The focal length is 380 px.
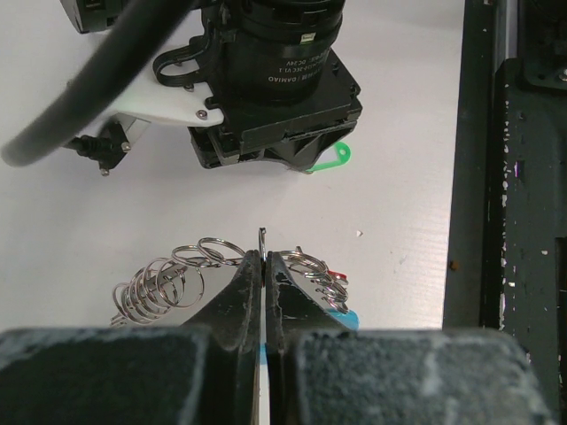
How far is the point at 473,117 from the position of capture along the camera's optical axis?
1.171 ft

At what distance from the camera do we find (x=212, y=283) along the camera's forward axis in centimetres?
29.6

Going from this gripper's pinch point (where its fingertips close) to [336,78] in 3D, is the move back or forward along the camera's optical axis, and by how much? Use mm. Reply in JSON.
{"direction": "forward", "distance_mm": 72}

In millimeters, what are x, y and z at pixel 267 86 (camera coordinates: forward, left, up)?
(191, 8, 63)

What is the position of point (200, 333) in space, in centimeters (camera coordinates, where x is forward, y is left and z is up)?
(3.4, 0.8, -1.1)

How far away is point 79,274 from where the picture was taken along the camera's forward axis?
0.298 metres

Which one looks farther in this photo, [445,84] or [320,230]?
[445,84]

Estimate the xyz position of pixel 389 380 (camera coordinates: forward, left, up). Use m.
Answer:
(0.031, -0.009, -0.014)

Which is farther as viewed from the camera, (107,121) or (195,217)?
(195,217)

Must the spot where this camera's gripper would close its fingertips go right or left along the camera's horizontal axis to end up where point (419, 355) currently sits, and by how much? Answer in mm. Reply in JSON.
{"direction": "right", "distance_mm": 19}

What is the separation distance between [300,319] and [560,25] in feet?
1.376

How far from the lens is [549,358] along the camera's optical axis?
0.908 feet

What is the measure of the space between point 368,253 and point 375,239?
1.3 cm

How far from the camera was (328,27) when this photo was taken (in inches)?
6.76

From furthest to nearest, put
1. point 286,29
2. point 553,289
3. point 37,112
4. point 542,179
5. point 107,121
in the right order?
point 37,112
point 542,179
point 553,289
point 107,121
point 286,29

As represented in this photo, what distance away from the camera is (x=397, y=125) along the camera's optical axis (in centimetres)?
34.5

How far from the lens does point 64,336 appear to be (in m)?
0.033

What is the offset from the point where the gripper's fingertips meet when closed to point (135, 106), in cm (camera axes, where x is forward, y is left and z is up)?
(2.9, 6.2, 6.8)

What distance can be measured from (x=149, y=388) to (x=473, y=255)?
33.1cm

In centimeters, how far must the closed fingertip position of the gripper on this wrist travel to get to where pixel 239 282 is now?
4.2

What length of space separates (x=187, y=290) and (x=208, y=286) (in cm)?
1.7

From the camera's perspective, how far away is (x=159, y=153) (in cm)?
33.5

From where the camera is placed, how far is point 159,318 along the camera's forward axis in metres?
0.289

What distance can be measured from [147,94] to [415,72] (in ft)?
0.897

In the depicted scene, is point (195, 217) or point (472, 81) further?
point (472, 81)

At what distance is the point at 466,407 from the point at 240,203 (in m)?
0.295

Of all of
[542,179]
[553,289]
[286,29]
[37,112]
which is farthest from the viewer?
[37,112]
